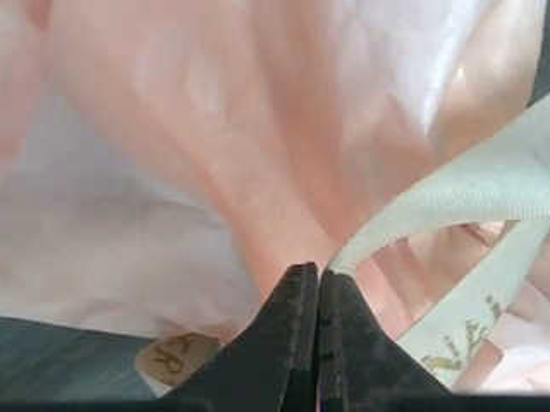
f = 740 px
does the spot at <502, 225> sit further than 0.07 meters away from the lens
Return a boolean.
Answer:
true
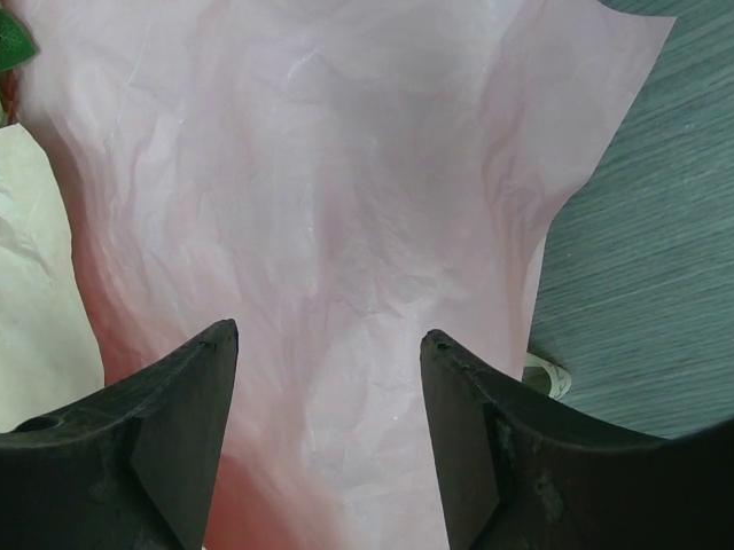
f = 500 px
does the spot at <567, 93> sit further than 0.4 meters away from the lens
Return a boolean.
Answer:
false
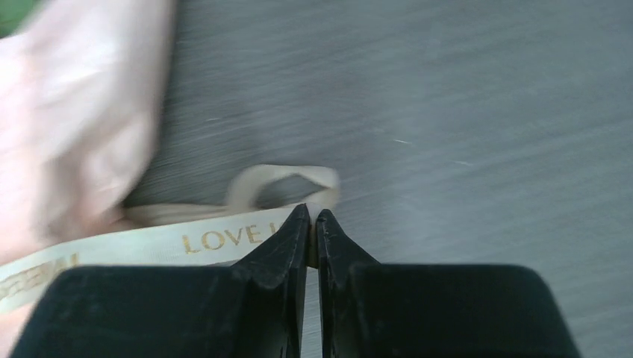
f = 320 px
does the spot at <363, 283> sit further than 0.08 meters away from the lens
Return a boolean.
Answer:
false
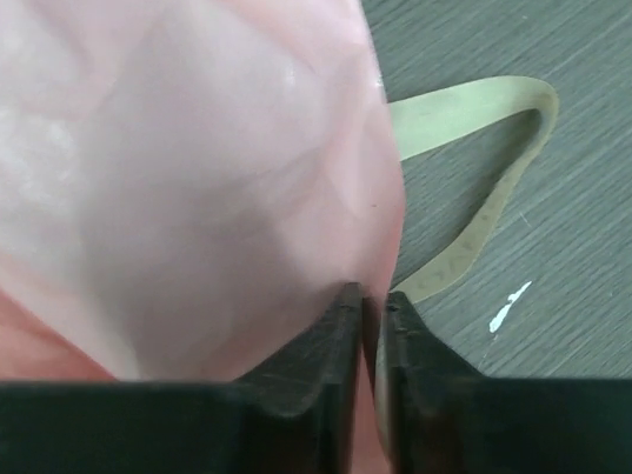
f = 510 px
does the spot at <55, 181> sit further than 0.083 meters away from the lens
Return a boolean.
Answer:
true
